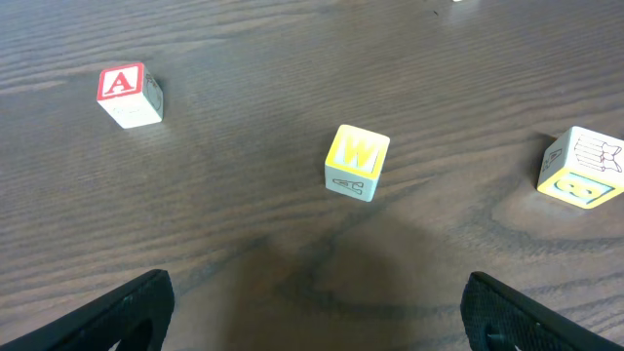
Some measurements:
[request] To have a horizontal scan of the image reach the pale cube @ column 581, row 175 only after the block @ column 354, row 162, should it begin at the left or right edge?
(A) left
(B) right
[reply] (A)
[request] When pixel columns are numbered from the left, which object has the smaller column index, the block @ column 354, row 162 or the pale cube @ column 581, row 175?
(A) the pale cube
(B) the block
[reply] (B)
